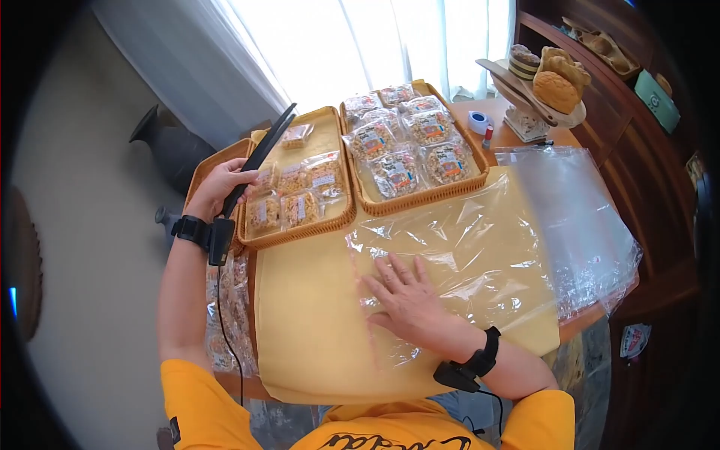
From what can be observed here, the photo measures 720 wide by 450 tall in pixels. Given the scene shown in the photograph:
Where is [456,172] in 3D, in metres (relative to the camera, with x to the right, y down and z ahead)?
(0.170, -0.102, 0.373)

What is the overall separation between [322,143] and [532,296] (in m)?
0.53

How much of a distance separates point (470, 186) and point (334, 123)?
1.148 feet

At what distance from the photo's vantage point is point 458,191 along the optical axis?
14.74 inches

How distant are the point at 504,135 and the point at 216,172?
1.931 ft

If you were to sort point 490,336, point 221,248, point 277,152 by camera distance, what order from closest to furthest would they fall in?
1. point 490,336
2. point 221,248
3. point 277,152

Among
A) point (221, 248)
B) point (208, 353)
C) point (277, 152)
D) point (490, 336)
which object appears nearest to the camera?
point (490, 336)

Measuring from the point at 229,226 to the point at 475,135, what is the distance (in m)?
0.51

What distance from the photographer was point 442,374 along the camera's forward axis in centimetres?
25.6

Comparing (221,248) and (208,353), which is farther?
(208,353)

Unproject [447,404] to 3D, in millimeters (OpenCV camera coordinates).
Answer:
(181, 363, 351)

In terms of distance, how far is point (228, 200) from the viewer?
344mm

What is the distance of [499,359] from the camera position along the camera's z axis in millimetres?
218

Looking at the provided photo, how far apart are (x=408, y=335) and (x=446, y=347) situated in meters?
0.05

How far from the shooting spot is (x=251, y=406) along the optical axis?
883 millimetres

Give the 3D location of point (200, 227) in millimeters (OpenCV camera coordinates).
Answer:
(-223, -4, 267)

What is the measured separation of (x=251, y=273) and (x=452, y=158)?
443 millimetres

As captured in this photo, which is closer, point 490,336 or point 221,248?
point 490,336

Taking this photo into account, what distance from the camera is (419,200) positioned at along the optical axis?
1.251 ft

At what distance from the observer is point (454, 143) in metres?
0.38

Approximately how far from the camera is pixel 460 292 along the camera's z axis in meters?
0.32

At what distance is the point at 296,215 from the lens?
414mm
